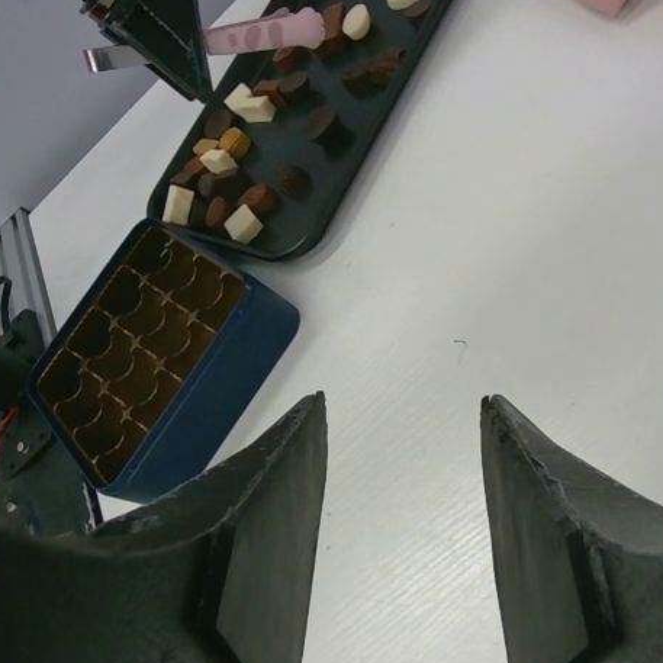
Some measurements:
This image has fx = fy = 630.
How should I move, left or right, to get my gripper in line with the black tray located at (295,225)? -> Left
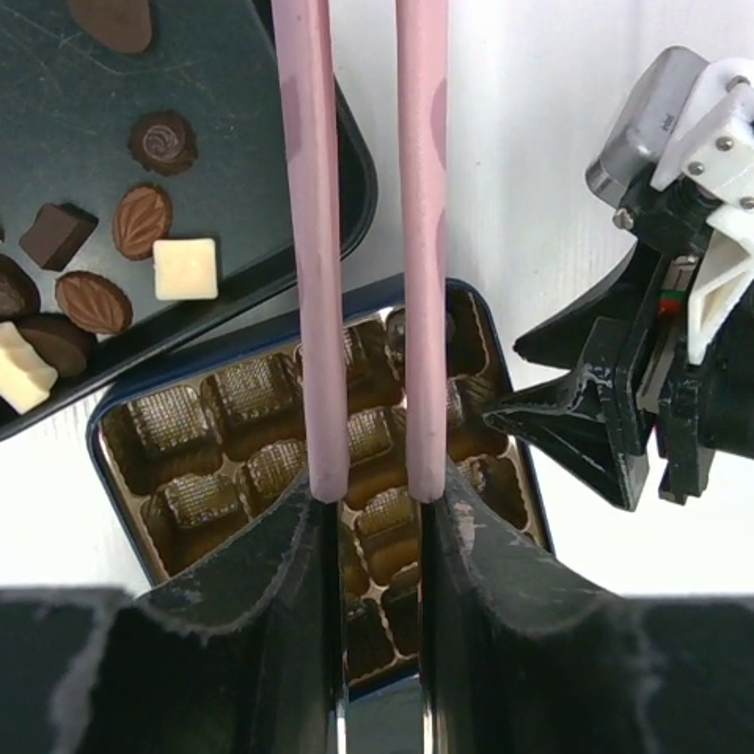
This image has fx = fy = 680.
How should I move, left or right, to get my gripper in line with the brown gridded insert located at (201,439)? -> Left
